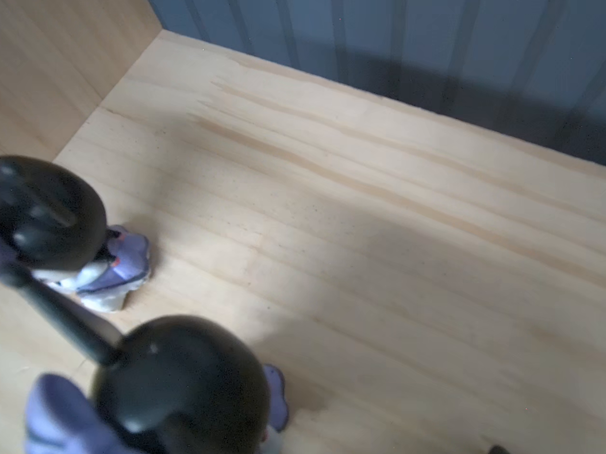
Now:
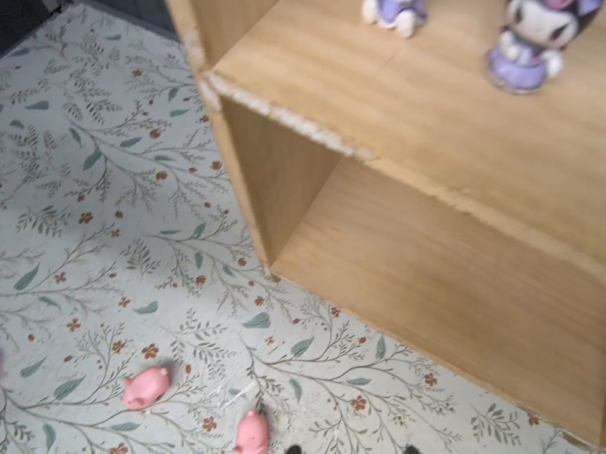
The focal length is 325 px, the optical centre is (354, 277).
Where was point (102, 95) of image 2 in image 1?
hidden
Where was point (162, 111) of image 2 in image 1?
hidden
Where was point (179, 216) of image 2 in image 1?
hidden
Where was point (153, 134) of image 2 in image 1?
hidden
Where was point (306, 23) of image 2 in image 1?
out of view
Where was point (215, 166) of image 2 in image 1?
hidden
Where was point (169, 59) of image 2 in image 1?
hidden
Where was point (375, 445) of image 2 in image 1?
out of view
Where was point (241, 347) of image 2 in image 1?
out of view
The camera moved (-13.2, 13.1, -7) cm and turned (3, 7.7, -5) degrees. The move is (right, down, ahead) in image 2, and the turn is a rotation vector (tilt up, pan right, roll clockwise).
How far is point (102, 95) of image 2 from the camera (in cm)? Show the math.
Match in image 1: hidden, so can't triangulate
Depth ≈ 49.8 cm
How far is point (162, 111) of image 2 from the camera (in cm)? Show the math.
Match in image 1: hidden, so can't triangulate
Depth ≈ 49.9 cm
